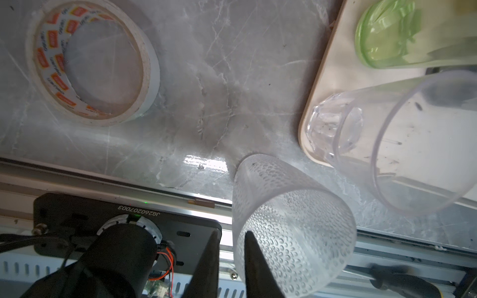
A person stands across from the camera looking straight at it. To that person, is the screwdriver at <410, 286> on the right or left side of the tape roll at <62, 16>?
left
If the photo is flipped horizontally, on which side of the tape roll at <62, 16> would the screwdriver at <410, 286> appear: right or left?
left
